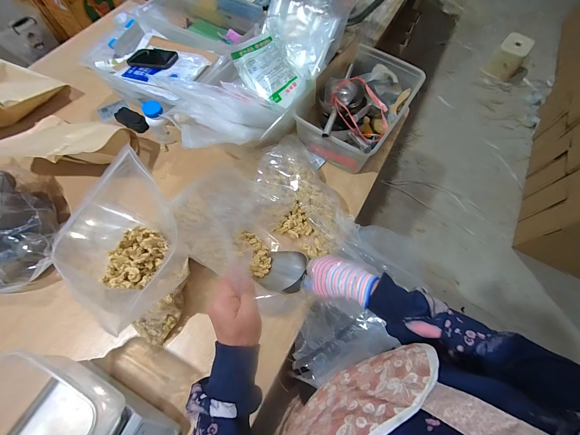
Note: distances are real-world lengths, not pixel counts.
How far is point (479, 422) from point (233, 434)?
0.768ft

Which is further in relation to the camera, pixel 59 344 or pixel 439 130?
pixel 439 130

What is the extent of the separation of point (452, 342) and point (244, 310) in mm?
264

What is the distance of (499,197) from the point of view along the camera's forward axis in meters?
1.555

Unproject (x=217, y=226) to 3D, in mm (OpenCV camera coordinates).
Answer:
(-175, 22, 598)

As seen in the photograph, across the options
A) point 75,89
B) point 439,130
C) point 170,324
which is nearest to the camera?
point 170,324

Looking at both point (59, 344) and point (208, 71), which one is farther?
point (208, 71)

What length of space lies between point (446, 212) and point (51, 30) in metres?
2.979

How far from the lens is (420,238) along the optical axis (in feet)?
4.466

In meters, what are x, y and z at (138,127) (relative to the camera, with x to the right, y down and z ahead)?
(-0.447, -0.266, 0.729)

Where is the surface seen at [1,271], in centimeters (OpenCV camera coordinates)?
(-61.1, 11.5, 52.4)

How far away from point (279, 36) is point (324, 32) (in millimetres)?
125

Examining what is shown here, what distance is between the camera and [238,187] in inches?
24.00

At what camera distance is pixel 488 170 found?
1.602 meters

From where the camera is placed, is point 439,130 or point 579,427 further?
point 439,130

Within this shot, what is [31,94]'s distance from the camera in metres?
0.702

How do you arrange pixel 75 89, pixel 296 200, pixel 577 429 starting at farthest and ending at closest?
pixel 75 89
pixel 296 200
pixel 577 429

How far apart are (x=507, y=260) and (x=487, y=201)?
47.6cm

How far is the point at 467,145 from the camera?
5.537 feet

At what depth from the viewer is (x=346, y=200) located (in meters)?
0.670

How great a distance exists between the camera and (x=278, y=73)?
702 millimetres

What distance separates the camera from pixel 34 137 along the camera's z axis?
0.672m

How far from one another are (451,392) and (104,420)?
52.3cm
